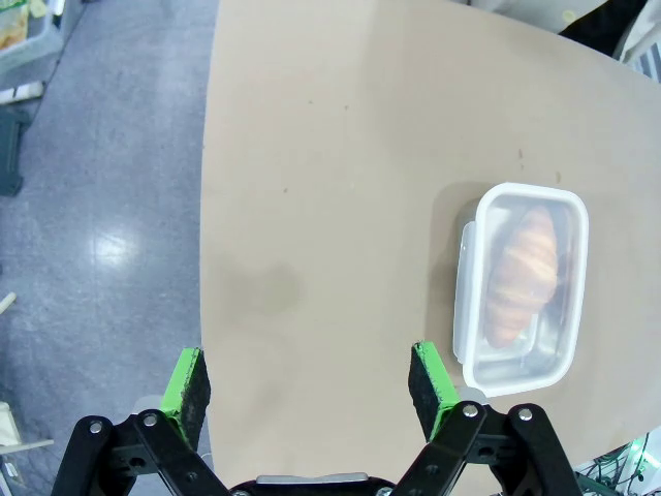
- What depth does the camera see the roll located at 518,274 at?
1: 20.7 cm
2: 35.5 cm
- 2
- What depth does the camera see point 130,140 at?
1: 110.5 cm
2: 224.0 cm
- 1
- What depth does the camera see point 465,288 at?
1: 32.8 cm
2: 16.4 cm
- 1
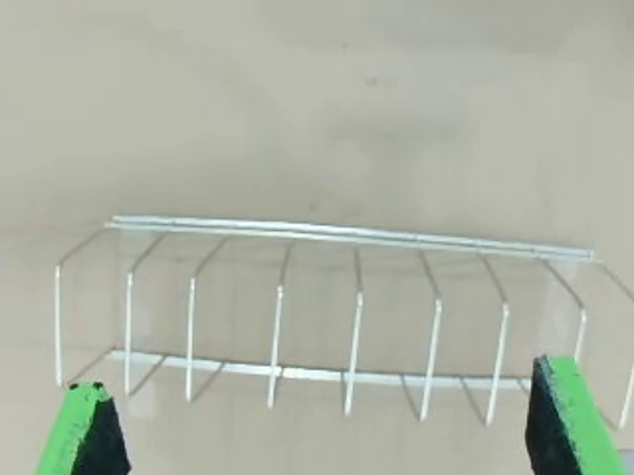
- What depth does the camera see point 446,341 at?
1: 43.2 cm
2: 83.4 cm
3: 161.0 cm
4: 311.0 cm
- 1
- What depth does the camera see point 18,260 at?
1: 23.3 cm
2: 44.5 cm
- 2
- What depth does the camera see point 153,198 at?
1: 25.9 cm
2: 43.3 cm
- 2
